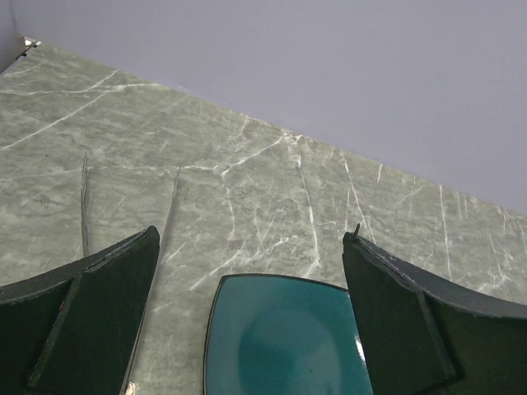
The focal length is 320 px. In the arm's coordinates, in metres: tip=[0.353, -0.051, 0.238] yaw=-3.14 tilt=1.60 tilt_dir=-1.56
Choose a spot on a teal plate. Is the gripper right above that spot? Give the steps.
Teal plate: at (282, 335)
Spot straight below the gripper: (169, 360)
Error right in the picture ≈ 0.111 m
Error up in the picture ≈ 0.034 m
Picture right, in the arm's axes = (cos(yaw), sin(yaw)) = (cos(-3.14), sin(-3.14)) = (-1.000, -0.002)
Picture up, in the arm's axes = (-sin(yaw), cos(yaw)) = (0.002, -1.000)
Move = error right · picture right + error up · picture up = 0.111 · (-1.000, -0.002) + 0.034 · (0.002, -1.000) = (-0.111, -0.034) m
Target = tip + move = (0.353, -0.051) + (-0.111, -0.034) = (0.242, -0.085) m
Distance to move = √((-0.111)² + (-0.034)²) = 0.116 m
Lined up (within 0.02 m)? 0.116 ≥ 0.02, so no
